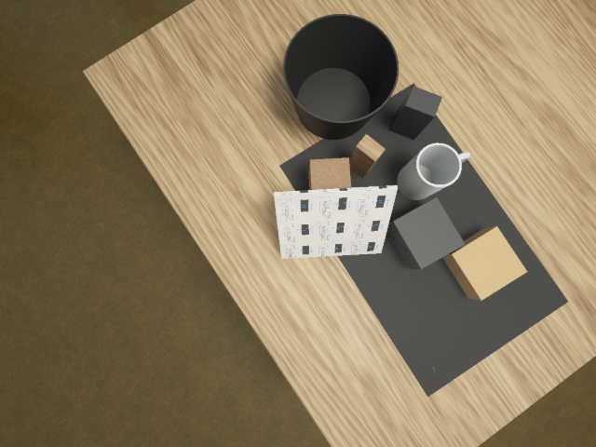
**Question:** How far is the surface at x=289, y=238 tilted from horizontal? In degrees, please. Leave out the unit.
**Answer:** 57

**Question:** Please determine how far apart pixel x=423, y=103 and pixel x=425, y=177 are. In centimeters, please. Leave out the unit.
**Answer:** 14

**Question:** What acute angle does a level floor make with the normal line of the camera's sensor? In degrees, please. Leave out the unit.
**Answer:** 83

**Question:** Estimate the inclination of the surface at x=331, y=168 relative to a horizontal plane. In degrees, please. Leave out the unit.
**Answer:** 0

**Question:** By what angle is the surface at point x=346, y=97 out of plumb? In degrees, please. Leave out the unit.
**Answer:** 90

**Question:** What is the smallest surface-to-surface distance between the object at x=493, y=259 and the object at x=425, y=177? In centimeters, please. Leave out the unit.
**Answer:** 10

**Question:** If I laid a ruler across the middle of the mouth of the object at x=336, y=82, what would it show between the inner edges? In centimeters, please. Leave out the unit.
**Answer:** 17

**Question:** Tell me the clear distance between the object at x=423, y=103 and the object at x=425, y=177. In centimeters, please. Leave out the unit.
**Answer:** 4

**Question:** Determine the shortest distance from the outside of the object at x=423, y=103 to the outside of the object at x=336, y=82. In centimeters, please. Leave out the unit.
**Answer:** 3

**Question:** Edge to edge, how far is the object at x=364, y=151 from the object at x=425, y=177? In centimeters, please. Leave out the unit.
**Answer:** 5

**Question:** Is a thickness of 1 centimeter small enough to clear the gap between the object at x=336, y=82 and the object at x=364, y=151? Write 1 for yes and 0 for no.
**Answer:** 1

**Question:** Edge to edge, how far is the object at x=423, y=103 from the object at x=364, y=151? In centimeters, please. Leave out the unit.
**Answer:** 7

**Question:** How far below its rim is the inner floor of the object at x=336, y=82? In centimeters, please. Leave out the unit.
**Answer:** 11

